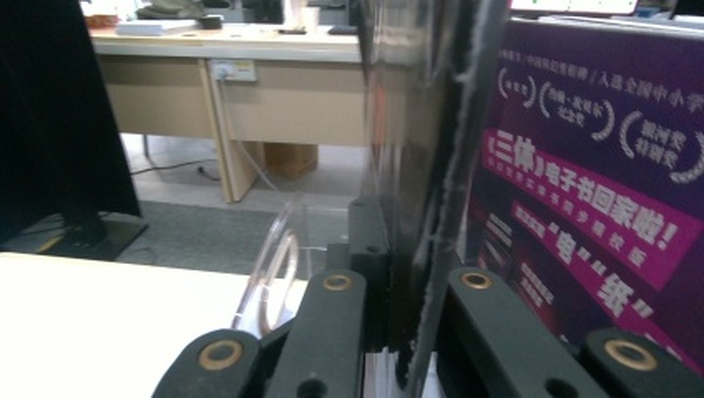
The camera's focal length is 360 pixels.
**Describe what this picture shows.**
A dark gripper holds a thin, dark, upright item beside a purple printed cover with Chinese text, with a clear plastic holder, a pale tabletop and office desks behind.

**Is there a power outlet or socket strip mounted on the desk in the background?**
Yes, a white socket strip is fixed to the desk in the background.

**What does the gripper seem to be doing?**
Handling a thin, upright book-like item

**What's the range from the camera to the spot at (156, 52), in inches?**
55.2 in.

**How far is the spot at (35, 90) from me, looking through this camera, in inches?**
43.9 in.

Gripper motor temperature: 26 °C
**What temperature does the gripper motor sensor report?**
26 °C

